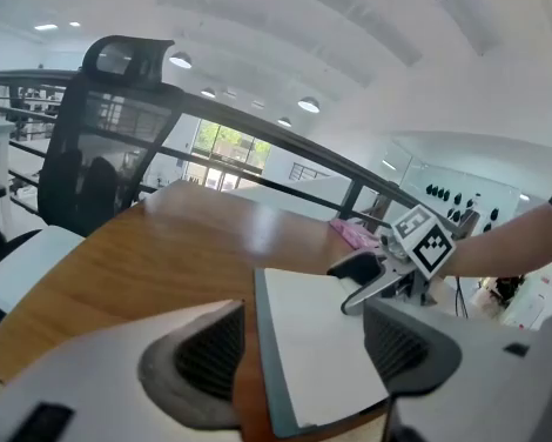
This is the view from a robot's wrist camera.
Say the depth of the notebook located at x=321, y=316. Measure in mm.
I'd say 205 mm.
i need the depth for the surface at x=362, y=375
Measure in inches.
5.2 in from the camera.
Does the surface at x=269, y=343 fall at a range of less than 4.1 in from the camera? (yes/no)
no
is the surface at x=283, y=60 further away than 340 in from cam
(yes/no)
no
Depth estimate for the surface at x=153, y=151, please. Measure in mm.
435 mm or so.
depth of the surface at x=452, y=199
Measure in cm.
Estimated at 270.6 cm.
